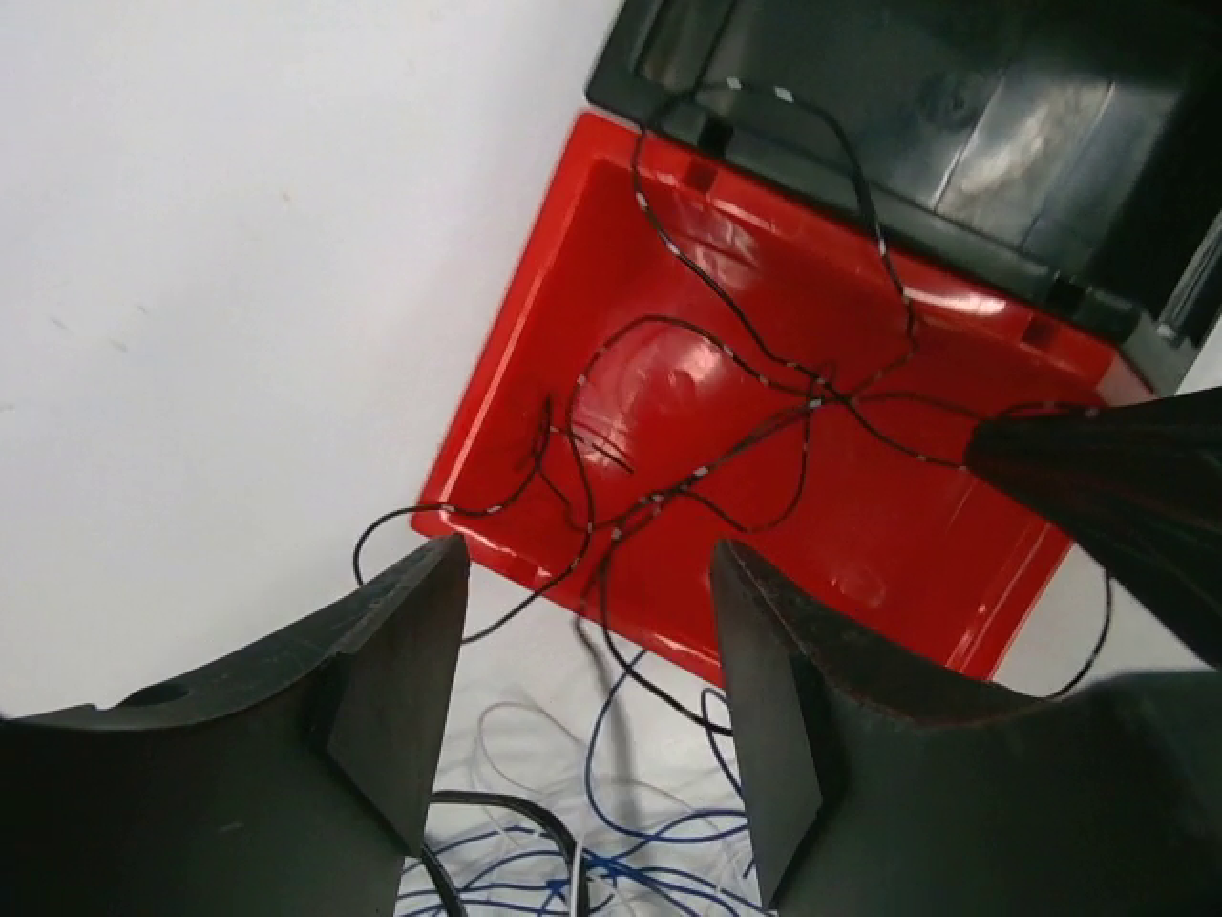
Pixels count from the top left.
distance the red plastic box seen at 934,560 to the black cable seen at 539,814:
0.163 metres
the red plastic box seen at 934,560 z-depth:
0.253 metres
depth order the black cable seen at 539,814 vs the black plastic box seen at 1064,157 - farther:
The black cable
